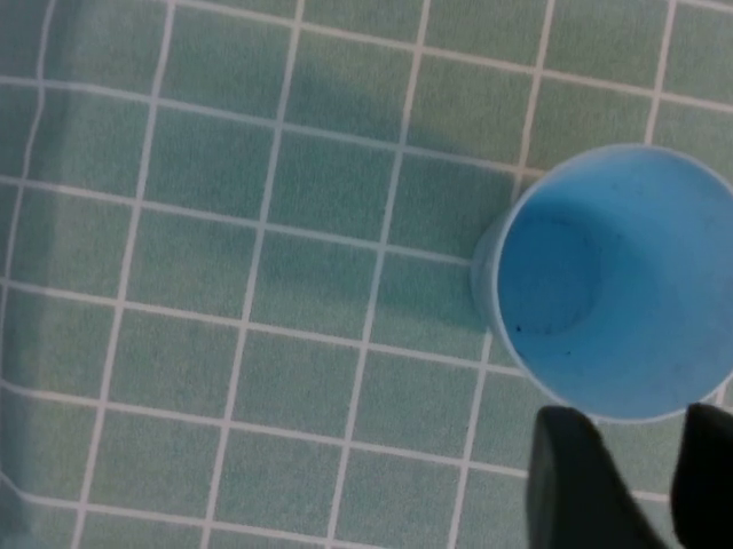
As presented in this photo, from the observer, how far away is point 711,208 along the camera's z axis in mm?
203

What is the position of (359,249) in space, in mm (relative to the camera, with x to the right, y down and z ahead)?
(-4, -12, 274)

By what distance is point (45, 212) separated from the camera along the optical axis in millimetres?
271

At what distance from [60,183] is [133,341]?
67 millimetres

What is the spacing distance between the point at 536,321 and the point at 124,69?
0.620 ft

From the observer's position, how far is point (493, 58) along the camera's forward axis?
27.7 centimetres

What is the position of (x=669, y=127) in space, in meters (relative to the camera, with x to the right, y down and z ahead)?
(0.119, -0.061, 0.279)

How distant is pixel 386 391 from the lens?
275 mm

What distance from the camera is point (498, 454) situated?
277mm

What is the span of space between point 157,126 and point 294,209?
62 mm

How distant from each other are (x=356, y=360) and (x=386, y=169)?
0.076 m

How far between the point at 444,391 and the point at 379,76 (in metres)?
0.128

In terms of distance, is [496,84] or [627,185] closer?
[627,185]

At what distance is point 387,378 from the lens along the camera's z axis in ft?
0.902

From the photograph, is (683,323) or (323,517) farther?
(323,517)

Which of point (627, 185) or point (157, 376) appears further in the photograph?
point (157, 376)

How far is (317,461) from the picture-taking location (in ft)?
0.906

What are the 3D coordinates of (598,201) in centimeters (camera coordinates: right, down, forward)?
(8.3, -2.9, 25.2)

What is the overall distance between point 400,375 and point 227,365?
6.8 centimetres

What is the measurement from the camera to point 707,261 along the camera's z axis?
21.1cm

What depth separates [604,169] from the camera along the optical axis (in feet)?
0.717
